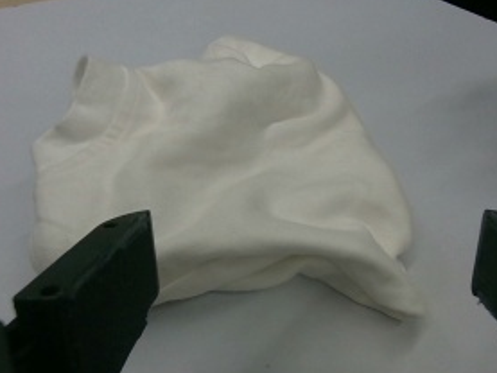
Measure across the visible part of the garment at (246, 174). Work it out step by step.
Real size: about 16.4 cm
Edges: (32, 155), (398, 188)
Size in the image = sqrt((398 - 32)^2 + (188 - 155)^2) = 367 px
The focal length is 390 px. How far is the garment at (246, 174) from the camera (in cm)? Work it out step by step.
Depth = focal length * real size / size in the image = 390 * 16.4 / 367 = 17.4 cm
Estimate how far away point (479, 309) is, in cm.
17.8
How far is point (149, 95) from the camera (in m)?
0.187
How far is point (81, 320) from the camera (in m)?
0.061
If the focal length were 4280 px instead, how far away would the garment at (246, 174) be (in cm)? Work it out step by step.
Depth = focal length * real size / size in the image = 4280 * 16.4 / 367 = 191.3 cm
